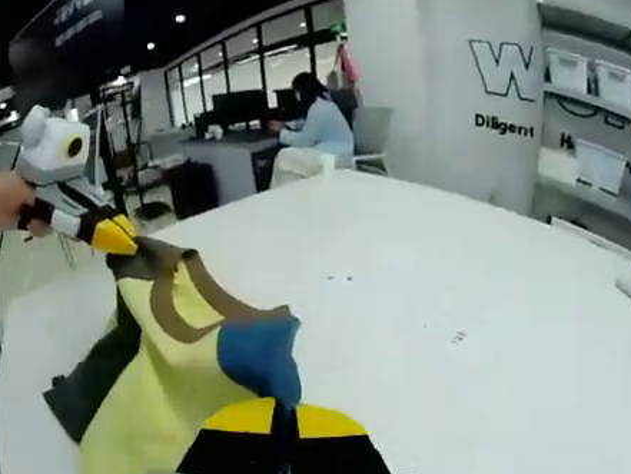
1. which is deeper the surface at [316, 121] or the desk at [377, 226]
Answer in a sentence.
The surface at [316, 121] is farther.
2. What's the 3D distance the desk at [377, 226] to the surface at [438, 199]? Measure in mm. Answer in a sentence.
I'd say 288 millimeters.
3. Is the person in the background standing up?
No, the person in the background is sitting down.
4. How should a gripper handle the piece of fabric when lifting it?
Pinch it firmly by an edge and lift slowly so it doesn't slip or bunch up.
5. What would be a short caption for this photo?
Grippers handling a garment in an office
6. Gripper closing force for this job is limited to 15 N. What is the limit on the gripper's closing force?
The closing force is limited to 15 N.
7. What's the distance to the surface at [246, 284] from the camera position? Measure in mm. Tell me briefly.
Roughly 486 millimeters from the viewpoint.
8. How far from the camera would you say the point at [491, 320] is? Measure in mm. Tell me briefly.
Approximately 380 millimeters.
